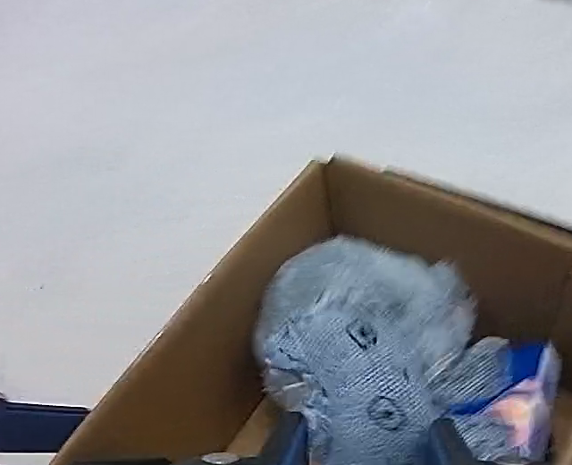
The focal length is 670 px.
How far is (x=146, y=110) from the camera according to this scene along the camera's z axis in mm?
561

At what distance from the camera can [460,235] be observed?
10.99 inches

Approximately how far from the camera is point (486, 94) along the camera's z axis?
0.507m

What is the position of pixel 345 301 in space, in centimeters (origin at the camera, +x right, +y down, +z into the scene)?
(2.3, 2.7, 26.0)

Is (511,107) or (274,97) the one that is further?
(274,97)

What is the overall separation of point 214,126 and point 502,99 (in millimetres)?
229

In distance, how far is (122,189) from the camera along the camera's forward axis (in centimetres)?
49.0

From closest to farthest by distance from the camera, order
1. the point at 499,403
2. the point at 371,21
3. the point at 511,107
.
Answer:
1. the point at 499,403
2. the point at 511,107
3. the point at 371,21

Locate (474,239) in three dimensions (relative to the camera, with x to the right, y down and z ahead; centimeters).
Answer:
(8.0, 0.2, 27.5)

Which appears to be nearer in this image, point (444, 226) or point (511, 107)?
point (444, 226)

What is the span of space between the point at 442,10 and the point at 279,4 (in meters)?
0.171

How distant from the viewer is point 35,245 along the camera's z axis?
0.463 m

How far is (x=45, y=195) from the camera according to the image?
502 mm

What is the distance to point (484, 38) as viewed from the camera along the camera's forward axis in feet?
1.867

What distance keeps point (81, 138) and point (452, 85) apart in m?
0.314

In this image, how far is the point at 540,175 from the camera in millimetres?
431

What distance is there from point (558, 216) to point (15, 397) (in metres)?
0.357
